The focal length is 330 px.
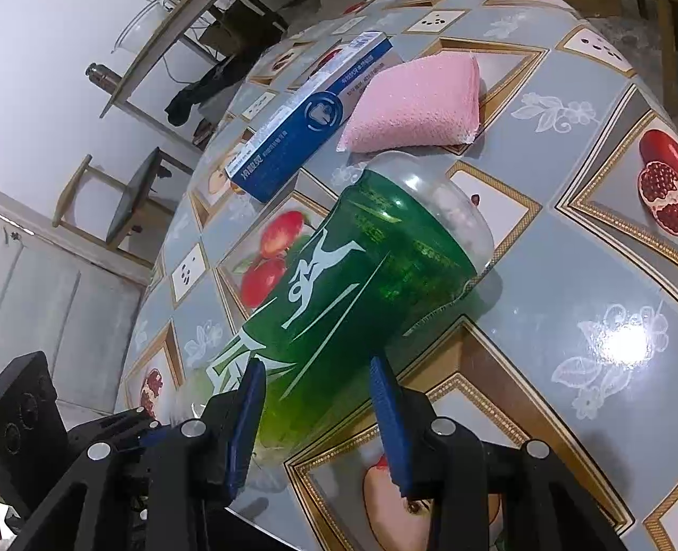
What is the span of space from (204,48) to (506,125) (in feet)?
5.778

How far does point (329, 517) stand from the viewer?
141mm

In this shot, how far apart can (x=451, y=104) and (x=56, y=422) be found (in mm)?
343

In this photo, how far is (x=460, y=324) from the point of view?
0.152 metres

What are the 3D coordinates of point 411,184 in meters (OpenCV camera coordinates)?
(0.027, -0.033, 0.115)

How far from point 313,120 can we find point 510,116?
0.169m

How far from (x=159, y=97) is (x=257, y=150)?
57.42 inches

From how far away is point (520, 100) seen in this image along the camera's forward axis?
17.8 centimetres

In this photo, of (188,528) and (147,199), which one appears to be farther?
(147,199)

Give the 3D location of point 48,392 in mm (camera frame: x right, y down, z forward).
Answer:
(-194, 78, 144)

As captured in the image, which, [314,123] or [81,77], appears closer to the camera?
[314,123]

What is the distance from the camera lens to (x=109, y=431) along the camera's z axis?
17.6 centimetres

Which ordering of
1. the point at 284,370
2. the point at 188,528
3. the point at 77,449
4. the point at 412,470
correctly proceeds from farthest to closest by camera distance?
the point at 77,449
the point at 284,370
the point at 412,470
the point at 188,528

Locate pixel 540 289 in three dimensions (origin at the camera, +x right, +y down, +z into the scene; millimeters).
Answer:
(95, 6, 133)

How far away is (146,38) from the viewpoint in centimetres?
82.1

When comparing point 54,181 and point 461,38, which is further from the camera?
point 54,181

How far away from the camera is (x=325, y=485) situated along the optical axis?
152 mm

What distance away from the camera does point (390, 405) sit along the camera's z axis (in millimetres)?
85

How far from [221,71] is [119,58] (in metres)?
0.455

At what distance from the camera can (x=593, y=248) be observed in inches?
4.74

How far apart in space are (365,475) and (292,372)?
74 mm

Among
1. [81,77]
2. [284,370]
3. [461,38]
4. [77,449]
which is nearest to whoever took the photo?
[284,370]

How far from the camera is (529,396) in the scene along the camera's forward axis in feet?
0.385
